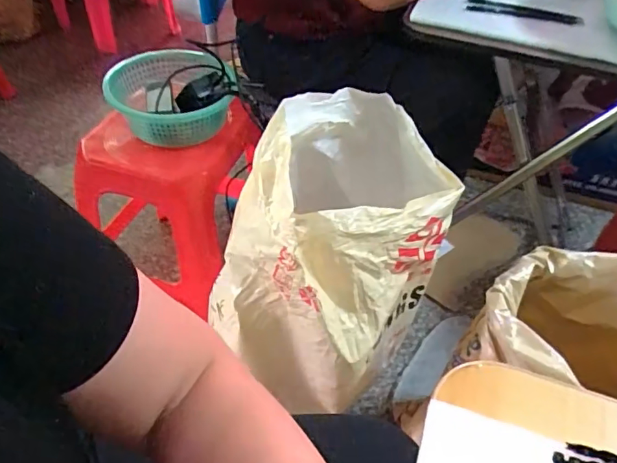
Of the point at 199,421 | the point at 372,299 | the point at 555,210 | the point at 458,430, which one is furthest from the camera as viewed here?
the point at 555,210

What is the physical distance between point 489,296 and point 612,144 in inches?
40.80

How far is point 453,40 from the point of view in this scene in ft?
2.613

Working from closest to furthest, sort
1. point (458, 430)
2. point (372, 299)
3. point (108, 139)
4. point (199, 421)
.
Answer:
1. point (199, 421)
2. point (458, 430)
3. point (372, 299)
4. point (108, 139)

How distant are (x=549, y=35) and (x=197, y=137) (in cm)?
64.4

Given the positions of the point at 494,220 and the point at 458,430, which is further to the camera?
the point at 494,220

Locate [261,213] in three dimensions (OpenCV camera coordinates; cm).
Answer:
(-5.6, -2.1, 60.0)

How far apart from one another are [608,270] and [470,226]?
2.960 feet

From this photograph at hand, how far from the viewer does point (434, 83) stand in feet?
3.022

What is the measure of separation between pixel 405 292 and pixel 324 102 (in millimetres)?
333

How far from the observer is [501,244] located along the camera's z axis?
162.4cm

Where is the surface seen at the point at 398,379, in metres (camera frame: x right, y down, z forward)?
(0.201, 0.330, 1.127)

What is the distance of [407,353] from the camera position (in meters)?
1.187

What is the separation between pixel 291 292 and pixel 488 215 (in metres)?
1.135

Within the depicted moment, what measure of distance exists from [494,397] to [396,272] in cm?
36.9

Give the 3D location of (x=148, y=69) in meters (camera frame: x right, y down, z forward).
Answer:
(-0.324, -0.328, 1.027)

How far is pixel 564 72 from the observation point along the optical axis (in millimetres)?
1301

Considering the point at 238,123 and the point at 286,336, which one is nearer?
the point at 286,336

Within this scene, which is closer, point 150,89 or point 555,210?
point 150,89

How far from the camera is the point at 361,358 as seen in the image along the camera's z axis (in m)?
0.714

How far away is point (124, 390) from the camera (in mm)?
289

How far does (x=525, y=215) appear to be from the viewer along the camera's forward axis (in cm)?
155.2

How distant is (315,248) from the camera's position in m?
0.644
